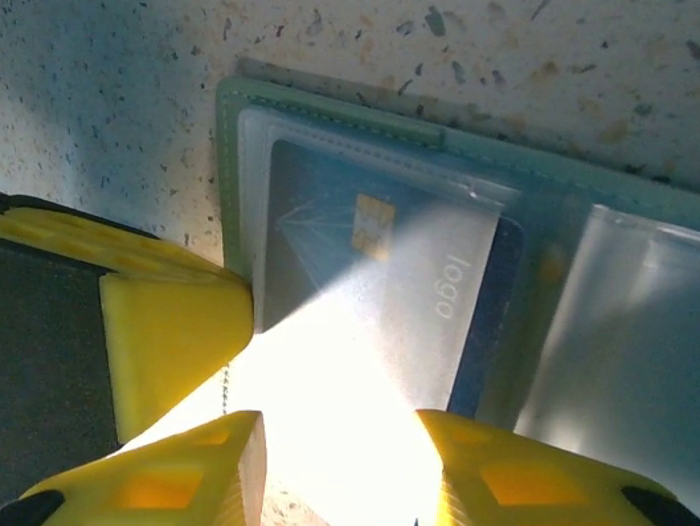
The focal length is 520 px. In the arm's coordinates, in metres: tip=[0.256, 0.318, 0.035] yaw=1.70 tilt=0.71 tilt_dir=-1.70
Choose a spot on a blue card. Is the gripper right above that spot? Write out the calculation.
Blue card: pixel (381, 278)
Spot straight below the gripper: (403, 384)
Offset right in the image ~ -0.005 m
Offset up in the image ~ 0.023 m
Image right, in the arm's axes = (cos(yaw), sin(yaw)) = (cos(1.70), sin(1.70)) = (-0.129, 0.992)
Image up, in the arm's axes = (-sin(yaw), cos(yaw)) = (-0.992, -0.129)
Move = offset right * image right + offset up * image up = -0.005 * (-0.129, 0.992) + 0.023 * (-0.992, -0.129) = (-0.022, -0.008) m
Goal = tip + move = (0.256, 0.318) + (-0.022, -0.008) = (0.234, 0.310) m
Distance to move = sqrt((-0.022)**2 + (-0.008)**2) = 0.023 m
Lined up (within 0.02 m)? 0.023 >= 0.02, so no
